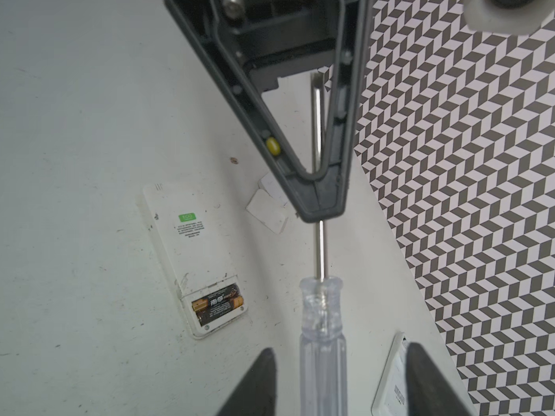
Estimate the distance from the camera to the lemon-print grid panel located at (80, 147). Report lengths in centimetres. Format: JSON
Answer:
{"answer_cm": null}
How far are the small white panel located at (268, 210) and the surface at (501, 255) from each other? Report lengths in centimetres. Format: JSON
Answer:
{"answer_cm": 45.2}
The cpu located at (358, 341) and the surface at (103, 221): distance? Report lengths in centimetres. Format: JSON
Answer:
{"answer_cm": null}
